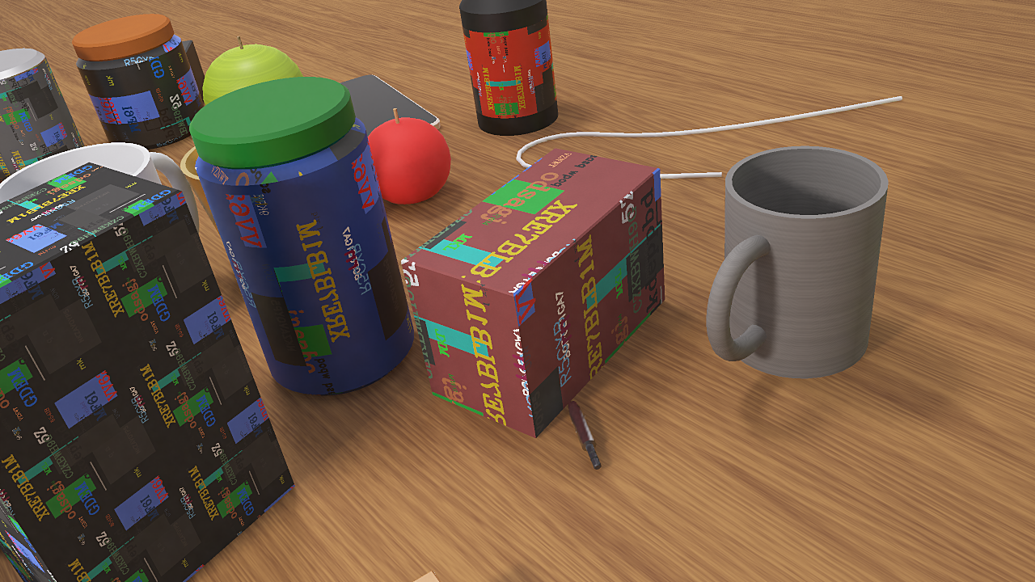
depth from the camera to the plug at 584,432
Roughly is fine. 0.39 metres
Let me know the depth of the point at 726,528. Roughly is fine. 0.35 metres
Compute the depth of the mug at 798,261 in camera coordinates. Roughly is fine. 0.38 metres
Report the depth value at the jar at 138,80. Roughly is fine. 0.73 metres
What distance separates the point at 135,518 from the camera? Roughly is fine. 0.33 metres
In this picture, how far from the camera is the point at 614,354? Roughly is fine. 0.45 metres
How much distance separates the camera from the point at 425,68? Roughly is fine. 0.85 metres
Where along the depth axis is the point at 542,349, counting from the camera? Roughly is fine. 0.39 metres
